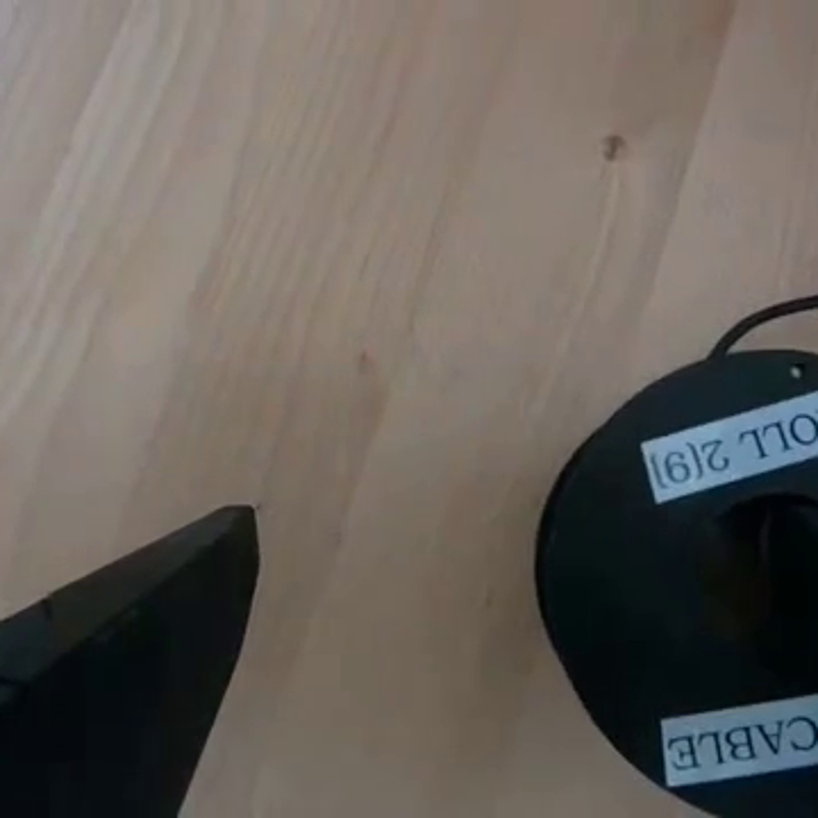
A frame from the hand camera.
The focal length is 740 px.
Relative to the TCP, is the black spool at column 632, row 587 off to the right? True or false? true
